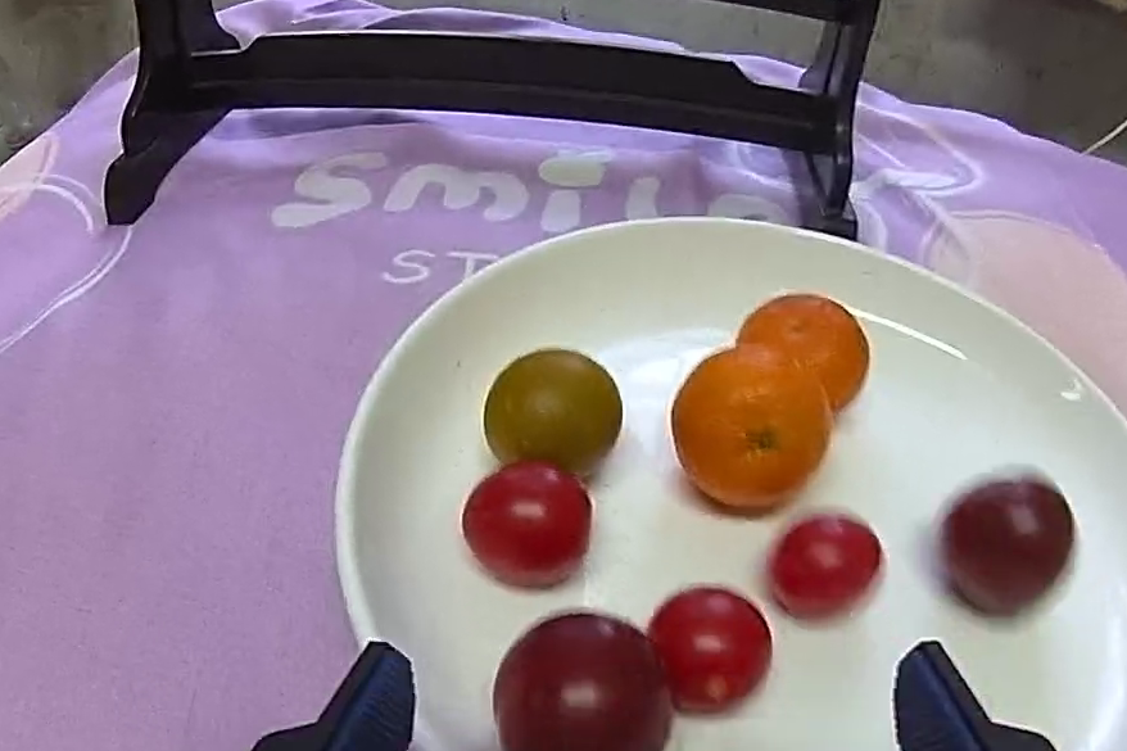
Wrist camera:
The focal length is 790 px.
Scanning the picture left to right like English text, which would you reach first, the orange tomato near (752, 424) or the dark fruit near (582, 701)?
the dark fruit
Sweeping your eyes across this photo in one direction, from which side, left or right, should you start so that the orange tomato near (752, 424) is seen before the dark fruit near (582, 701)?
right
